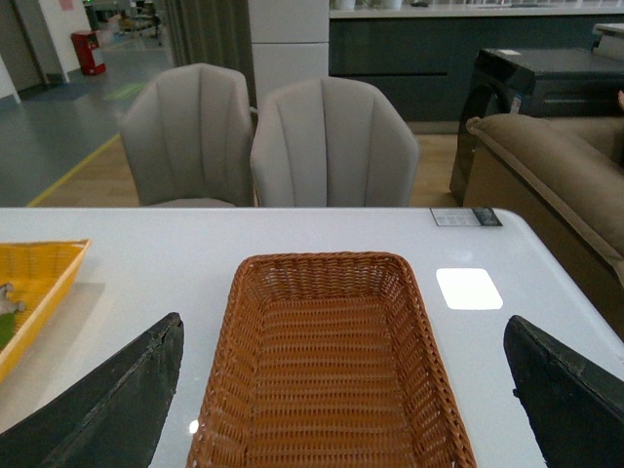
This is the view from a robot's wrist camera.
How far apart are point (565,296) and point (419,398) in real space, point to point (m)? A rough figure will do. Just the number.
0.36
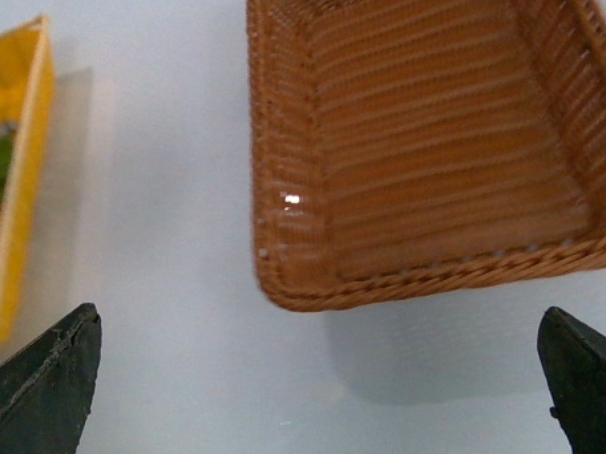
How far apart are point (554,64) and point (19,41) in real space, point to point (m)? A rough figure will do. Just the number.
0.56
